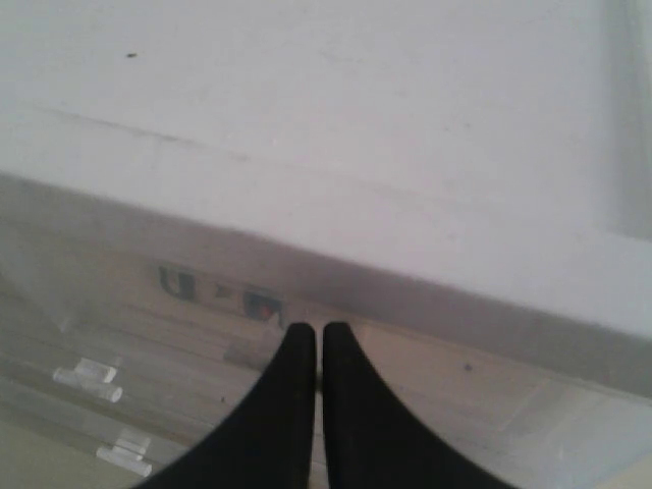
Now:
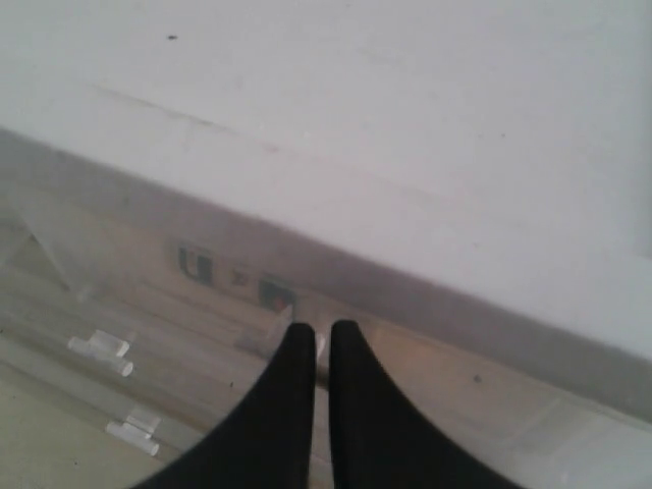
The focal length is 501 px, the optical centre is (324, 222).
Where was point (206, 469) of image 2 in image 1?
on the gripper
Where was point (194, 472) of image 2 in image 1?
on the gripper
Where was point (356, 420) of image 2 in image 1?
on the gripper
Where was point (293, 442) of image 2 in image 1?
on the gripper
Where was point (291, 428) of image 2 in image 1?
on the gripper
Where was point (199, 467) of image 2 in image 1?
on the gripper
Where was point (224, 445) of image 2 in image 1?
on the gripper
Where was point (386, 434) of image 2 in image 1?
on the gripper
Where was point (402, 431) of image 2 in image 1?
on the gripper
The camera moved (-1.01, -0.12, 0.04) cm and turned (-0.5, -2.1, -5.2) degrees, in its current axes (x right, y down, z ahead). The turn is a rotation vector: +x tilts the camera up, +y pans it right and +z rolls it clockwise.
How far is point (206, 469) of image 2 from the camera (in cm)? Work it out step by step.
Match in image 1: it moves with the camera, so can't triangulate
Depth by eye ~ 6.2 cm
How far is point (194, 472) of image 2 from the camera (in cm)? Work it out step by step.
Match in image 1: it moves with the camera, so can't triangulate
Depth by eye ~ 6.1 cm
